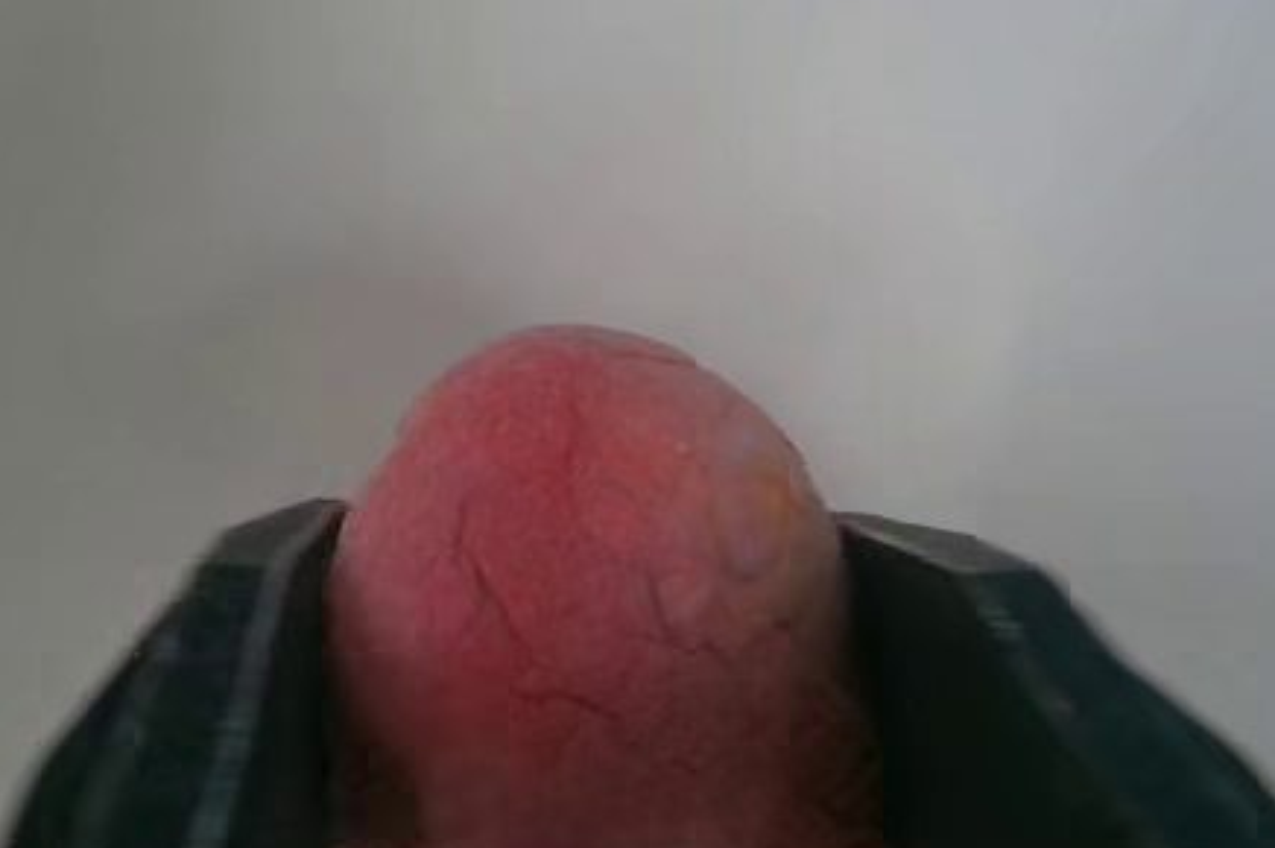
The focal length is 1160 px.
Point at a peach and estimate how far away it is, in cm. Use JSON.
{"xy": [609, 761], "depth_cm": 7.2}
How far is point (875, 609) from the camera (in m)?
0.082
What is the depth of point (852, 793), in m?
0.079
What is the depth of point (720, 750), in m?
0.073
